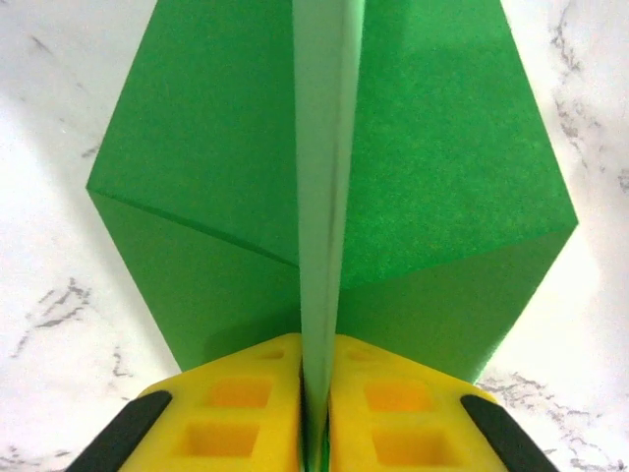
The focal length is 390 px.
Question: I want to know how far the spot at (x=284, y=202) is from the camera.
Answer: Roughly 8.4 centimeters

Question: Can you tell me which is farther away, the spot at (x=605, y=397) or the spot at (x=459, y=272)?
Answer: The spot at (x=605, y=397)

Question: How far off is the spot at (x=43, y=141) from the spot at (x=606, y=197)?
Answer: Roughly 16.1 centimeters

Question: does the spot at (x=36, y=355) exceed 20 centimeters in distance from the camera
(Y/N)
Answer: N

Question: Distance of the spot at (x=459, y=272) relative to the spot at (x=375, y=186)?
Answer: Roughly 3.0 centimeters

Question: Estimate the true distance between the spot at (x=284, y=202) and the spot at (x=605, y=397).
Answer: Roughly 14.3 centimeters

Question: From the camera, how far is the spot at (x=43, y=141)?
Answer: Roughly 8.2 centimeters

